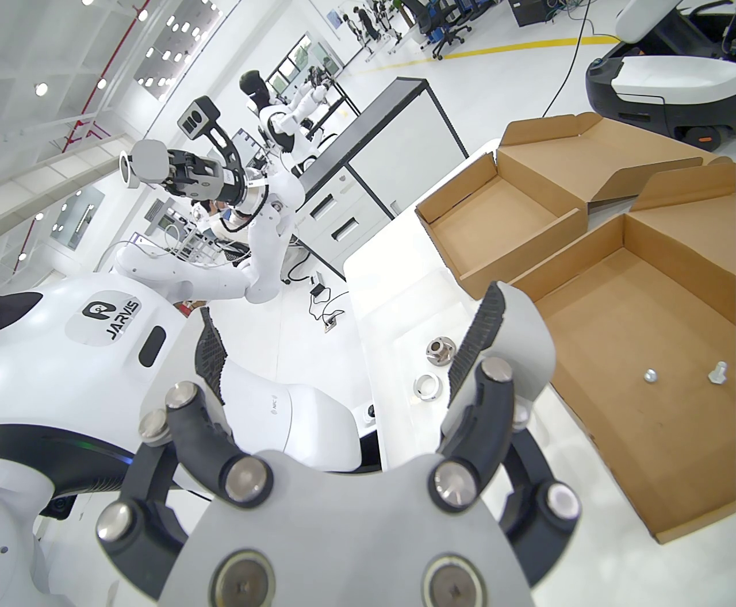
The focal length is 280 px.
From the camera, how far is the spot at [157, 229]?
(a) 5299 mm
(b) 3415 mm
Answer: a
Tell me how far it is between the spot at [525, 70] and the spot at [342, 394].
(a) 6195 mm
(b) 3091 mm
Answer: b
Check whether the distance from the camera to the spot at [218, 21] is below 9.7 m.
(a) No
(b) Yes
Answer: b
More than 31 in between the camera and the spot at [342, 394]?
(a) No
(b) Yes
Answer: b
